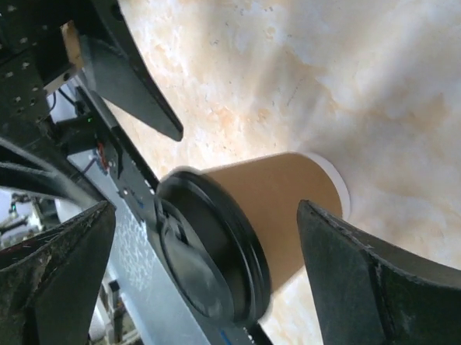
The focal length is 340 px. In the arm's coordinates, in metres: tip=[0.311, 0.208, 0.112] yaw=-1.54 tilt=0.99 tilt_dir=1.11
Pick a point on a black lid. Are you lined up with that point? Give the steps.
Black lid: pixel (208, 249)
Spot straight below the gripper: (216, 202)
Gap right in the image ≈ 0.010 m, after correcting for the viewing angle (in raw pixels, the point is left of the landing spot)
Gap up in the image ≈ -0.014 m
Image right, in the arm's axes = (cos(yaw), sin(yaw)) = (cos(-1.54), sin(-1.54)) = (0.031, -1.000)
Image up, in the arm's axes = (-sin(yaw), cos(yaw)) = (1.000, 0.031)
Move = gap right × image right + gap up × image up = 0.010 × (0.031, -1.000) + (-0.014) × (1.000, 0.031) = (-0.014, -0.010) m
Goal = tip + move = (0.311, 0.208) + (-0.014, -0.010) = (0.297, 0.198) m
Distance to move = √((-0.014)² + (-0.010)²) = 0.017 m
Lined up (within 0.02 m)? 0.017 < 0.02, so yes
